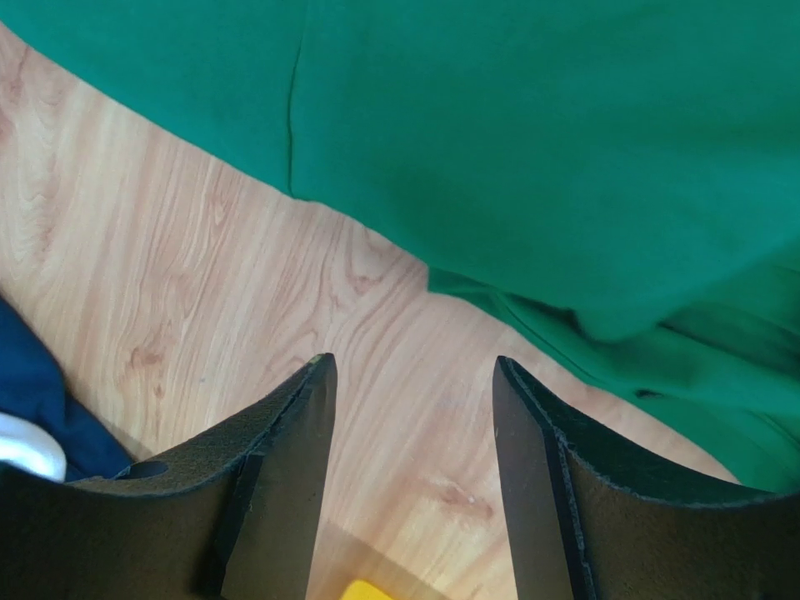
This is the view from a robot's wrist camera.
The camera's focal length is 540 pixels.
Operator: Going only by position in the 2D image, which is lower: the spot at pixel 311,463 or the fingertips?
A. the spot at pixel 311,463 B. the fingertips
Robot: A
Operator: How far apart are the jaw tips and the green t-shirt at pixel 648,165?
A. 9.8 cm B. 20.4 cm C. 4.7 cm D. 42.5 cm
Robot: A
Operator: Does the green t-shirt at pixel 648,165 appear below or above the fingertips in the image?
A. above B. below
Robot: A
